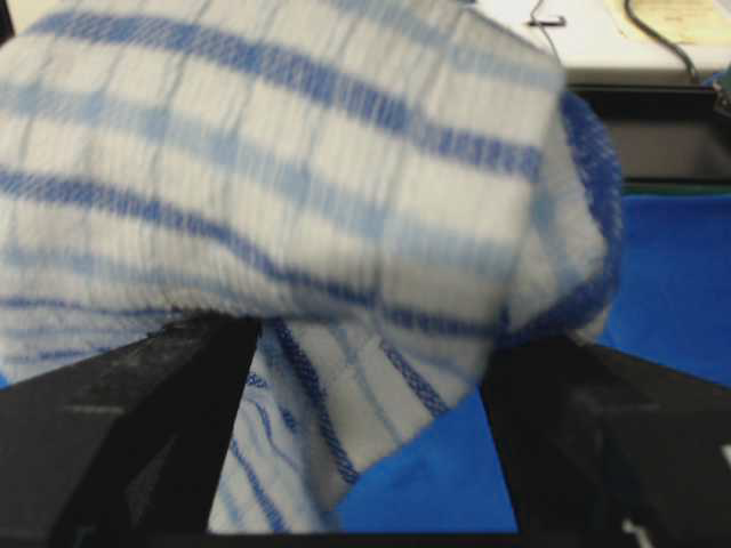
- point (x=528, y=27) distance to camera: 101 cm
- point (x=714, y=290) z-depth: 54 cm
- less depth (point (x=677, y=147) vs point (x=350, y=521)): point (x=350, y=521)
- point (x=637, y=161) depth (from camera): 68 cm
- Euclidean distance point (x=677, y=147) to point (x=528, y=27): 39 cm
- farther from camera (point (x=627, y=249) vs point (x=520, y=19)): point (x=520, y=19)
